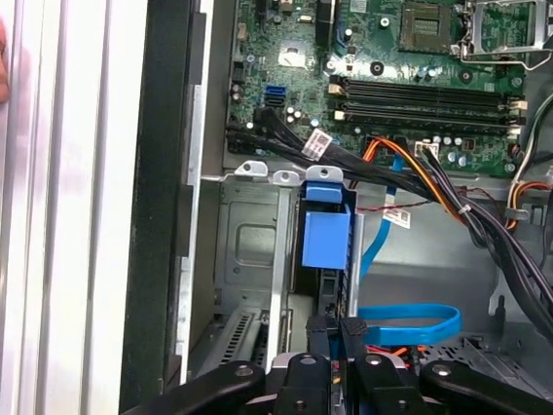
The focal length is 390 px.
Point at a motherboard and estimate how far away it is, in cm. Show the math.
Position in the image: (353, 34)
Edge pixels: (236, 42), (504, 61)
Apparent span = √((504 - 236)² + (61 - 42)²) = 269 px
Actual span ≈ 22.4 cm
Distance from the camera = focal length · actual span / apparent span = 390 · 22.4 / 269 = 32.5 cm
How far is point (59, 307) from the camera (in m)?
0.343
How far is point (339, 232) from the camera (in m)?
0.184
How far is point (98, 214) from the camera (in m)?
0.343
